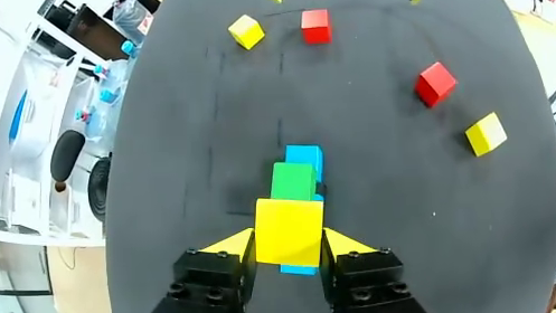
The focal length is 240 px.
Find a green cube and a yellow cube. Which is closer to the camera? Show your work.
Green cube: pixel (292, 179), depth ≈ 17.5 cm
Yellow cube: pixel (288, 229), depth ≈ 10.1 cm
Compare the depths: 10.1 < 17.5
Closer to the camera: yellow cube
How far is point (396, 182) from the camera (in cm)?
20.8
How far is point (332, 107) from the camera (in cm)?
24.5
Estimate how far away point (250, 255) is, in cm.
9.2
